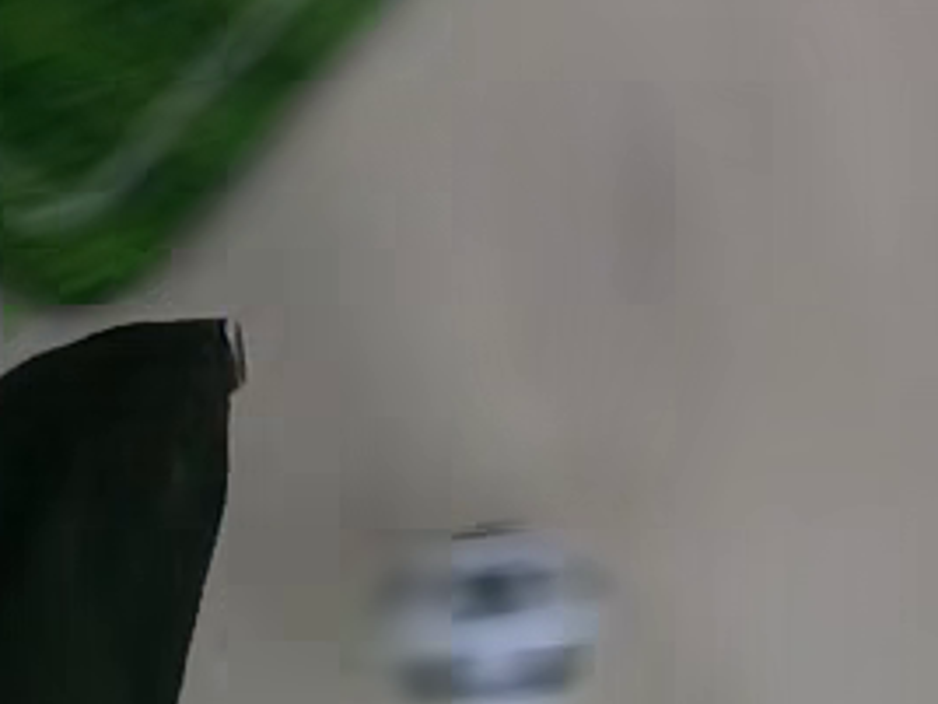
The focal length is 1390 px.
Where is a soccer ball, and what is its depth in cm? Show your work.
Pixel: (491, 607)
Edge pixels: (386, 626), (600, 626)
Size in the image = 600 - 386 = 214 px
Real size: about 2.5 cm
Distance = focal length * real size / size in the image = 1390 * 2.5 / 214 = 16.2 cm
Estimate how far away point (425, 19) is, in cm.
22.2
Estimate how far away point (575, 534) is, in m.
0.17
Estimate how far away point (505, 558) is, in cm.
17.1
